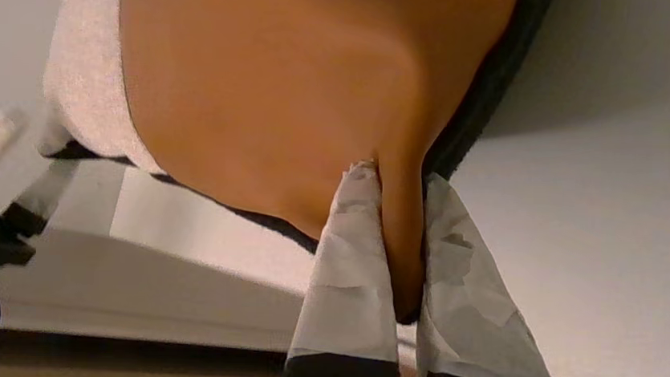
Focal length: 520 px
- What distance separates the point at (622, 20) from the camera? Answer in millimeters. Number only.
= 173
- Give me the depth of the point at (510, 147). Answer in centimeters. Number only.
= 19.5
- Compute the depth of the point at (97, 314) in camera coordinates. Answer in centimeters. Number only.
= 61.9
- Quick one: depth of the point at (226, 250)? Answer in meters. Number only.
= 0.351
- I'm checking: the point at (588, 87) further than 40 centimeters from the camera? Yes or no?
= No.
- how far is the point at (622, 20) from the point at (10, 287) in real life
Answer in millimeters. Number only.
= 613
